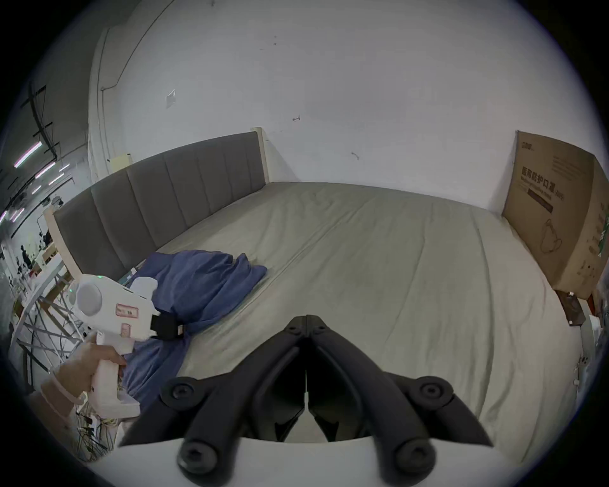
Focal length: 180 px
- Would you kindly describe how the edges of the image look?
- The corners are dark and the view is curved, as with a fisheye lens.
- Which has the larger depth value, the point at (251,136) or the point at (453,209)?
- the point at (251,136)
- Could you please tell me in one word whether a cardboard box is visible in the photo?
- Yes
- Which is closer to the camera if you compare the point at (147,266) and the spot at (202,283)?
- the spot at (202,283)
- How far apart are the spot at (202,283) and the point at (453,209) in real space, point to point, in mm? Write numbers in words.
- nine hundred seventy-eight millimetres
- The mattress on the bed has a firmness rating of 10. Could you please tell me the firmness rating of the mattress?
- It is 10.
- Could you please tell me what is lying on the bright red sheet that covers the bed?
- The sheet is actually a pale grey-green, and a crumpled blue cloth is lying on it.
